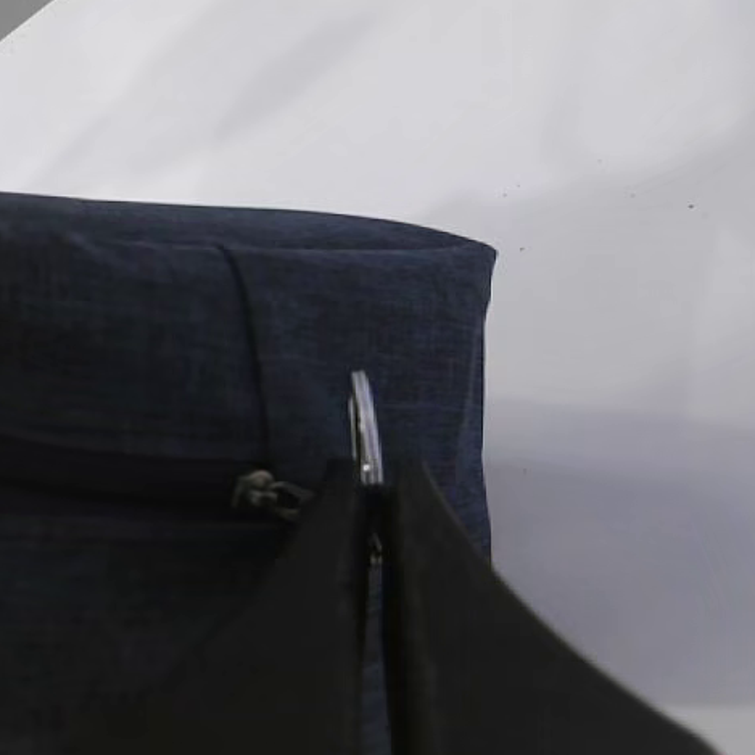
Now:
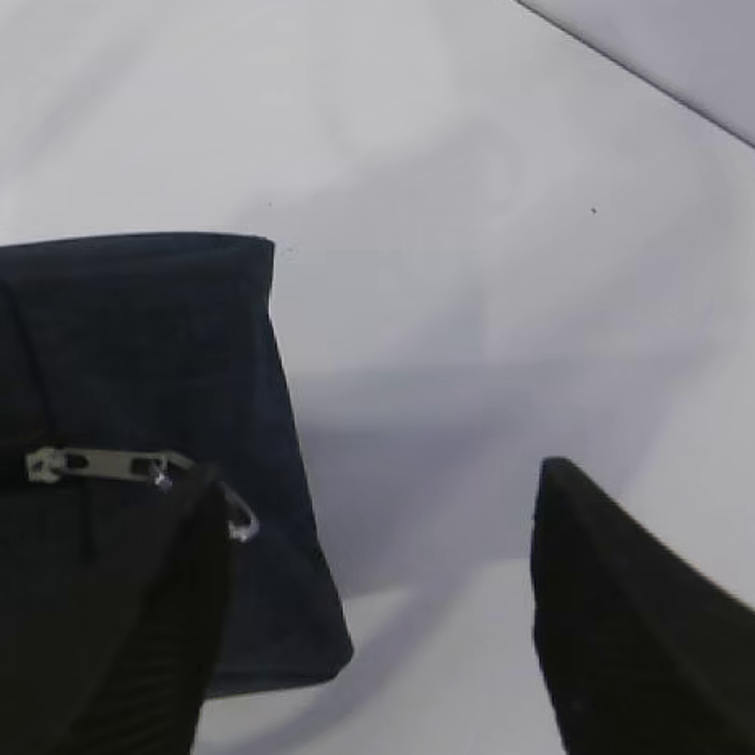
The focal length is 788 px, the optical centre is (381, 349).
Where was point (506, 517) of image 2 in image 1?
[718, 608]
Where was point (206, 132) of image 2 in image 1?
[403, 107]
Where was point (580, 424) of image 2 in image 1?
out of view
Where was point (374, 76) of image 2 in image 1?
[606, 60]
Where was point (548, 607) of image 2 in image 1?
on the gripper
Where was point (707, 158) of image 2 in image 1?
out of view
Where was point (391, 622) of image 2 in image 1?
hidden
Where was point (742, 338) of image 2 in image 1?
out of view
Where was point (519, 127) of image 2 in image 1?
out of view
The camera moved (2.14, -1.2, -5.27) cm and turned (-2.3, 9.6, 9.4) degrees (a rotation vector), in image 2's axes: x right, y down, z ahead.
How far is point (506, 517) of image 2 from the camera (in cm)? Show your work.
Same point in image 1: (718, 608)
Lens distortion: small
Without the rotation = (718, 608) rotated by (2.3, -9.6, -9.4) degrees = (601, 516)
Parallax in x = 601 − 506 = 95 px
Pixels from centre = 601 − 381 = 220 px
Depth = (focal length × move right − pixels from centre × move ahead) ÷ parallax = (788 × 2.14 − 220 × (-5.27)) ÷ 95 = (1686.32 − (-1159.4)) ÷ 95 = 2845.72 ÷ 95 = 30.0 cm
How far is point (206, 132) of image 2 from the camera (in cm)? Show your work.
Same point in image 1: (403, 107)
Lens distortion: small
Without the rotation = (403, 107) rotated by (2.3, -9.6, -9.4) degrees = (226, 79)
Parallax in y = 79 − 132 = -53 px
Pixels from centre = 79 − 349 = -270 px
Depth = (focal length × move down − pixels from centre × move ahead) ÷ parallax = (788 × (-1.2) − (-270) × (-5.27)) ÷ (-53) = (-945.6 − 1422.9) ÷ (-53) = -2368.5 ÷ (-53) = 44.7 cm
